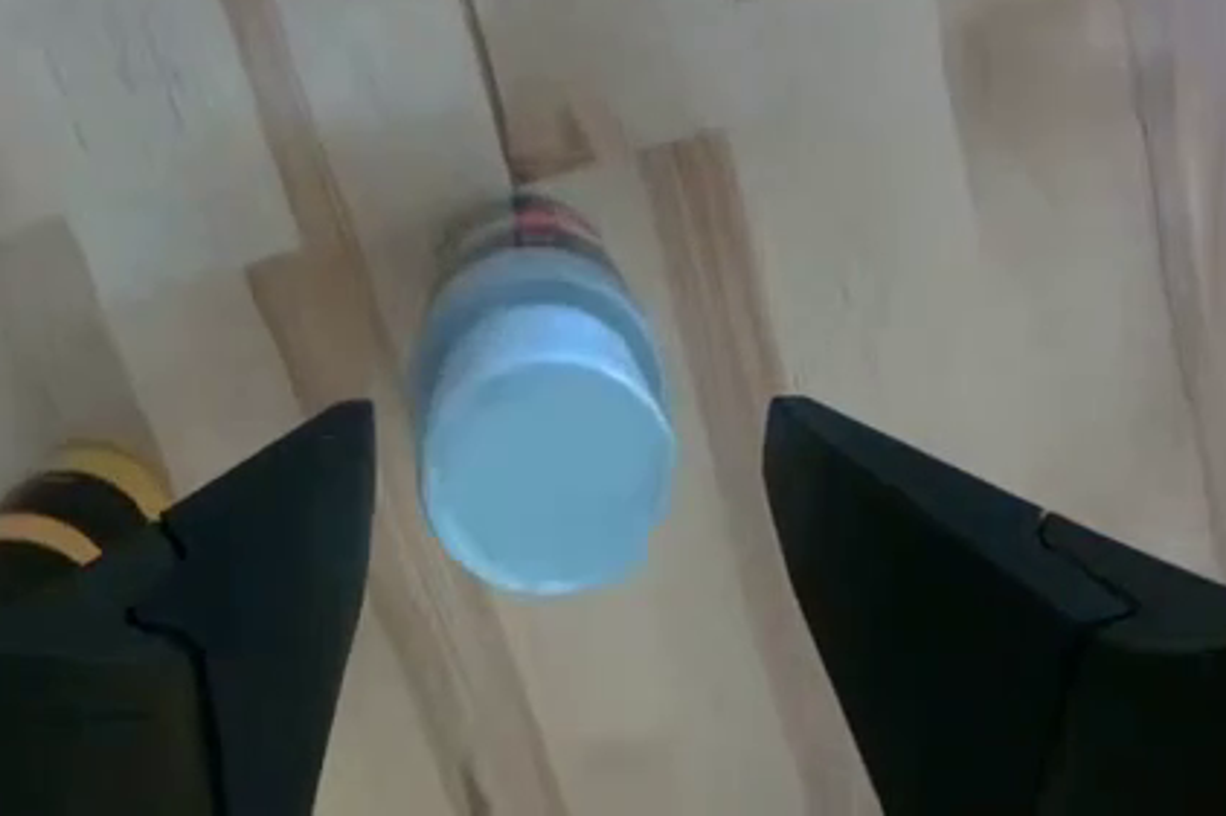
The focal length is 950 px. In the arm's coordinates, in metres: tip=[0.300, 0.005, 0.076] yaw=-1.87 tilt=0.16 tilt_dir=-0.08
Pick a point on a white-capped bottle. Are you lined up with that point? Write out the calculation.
White-capped bottle: pixel (544, 437)
Where the gripper would land: (595, 447)
Gap right in the picture: about -0.006 m
Gap up in the picture: about 0.006 m
Picture right, in the arm's axes = (cos(yaw), sin(yaw)) = (cos(-1.87), sin(-1.87)) = (-0.295, -0.956)
Picture up, in the arm's axes = (-sin(yaw), cos(yaw)) = (0.956, -0.295)
Move = gap right * picture right + gap up * picture up = -0.006 * (-0.295, -0.956) + 0.006 * (0.956, -0.295) = (0.008, 0.004) m
Target = tip + move = (0.300, 0.005) + (0.008, 0.004) = (0.308, 0.009) m
Distance to move = sqrt(0.008^2 + 0.004^2) = 0.009 m
Lined up (within 0.02 m)? 0.009 < 0.02, so yes
